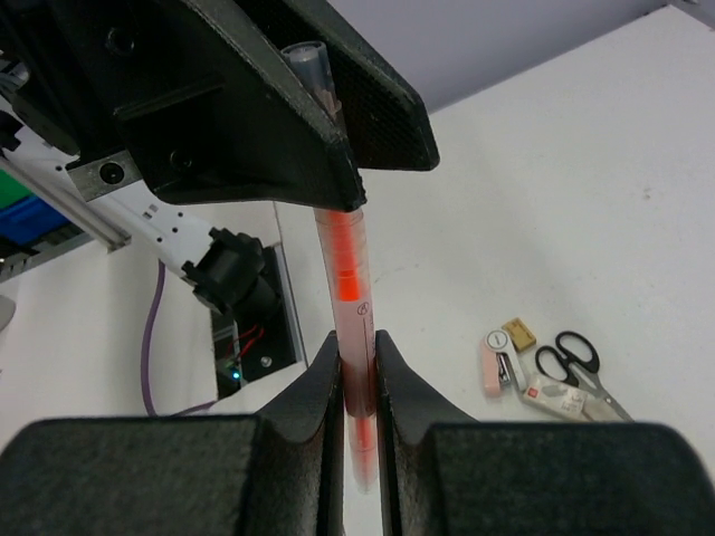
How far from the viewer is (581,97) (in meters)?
0.634

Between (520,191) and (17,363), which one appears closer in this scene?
(520,191)

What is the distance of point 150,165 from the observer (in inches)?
4.40

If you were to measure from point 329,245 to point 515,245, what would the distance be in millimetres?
492

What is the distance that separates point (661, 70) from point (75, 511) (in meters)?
0.791

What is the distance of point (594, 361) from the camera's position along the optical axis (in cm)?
43.8

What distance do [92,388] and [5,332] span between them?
10.62 inches

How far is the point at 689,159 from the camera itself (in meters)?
0.528

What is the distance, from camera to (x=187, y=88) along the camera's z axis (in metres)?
0.096

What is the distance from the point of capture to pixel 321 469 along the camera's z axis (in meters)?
0.049

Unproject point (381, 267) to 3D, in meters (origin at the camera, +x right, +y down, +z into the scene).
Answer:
(0.020, -0.010, 0.584)

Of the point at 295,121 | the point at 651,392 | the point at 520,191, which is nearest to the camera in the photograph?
the point at 295,121

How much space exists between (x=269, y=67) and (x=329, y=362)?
0.067 metres

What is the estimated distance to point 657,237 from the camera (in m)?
0.489

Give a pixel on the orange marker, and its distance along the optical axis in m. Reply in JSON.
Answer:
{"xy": [344, 257], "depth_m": 0.089}

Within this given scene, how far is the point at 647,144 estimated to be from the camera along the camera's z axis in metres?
0.557

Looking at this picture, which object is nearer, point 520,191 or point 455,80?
point 520,191

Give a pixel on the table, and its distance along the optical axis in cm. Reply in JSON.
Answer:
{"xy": [559, 168], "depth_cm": 58.1}

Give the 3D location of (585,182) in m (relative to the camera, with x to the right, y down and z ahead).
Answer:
(0.280, -0.118, 0.556)
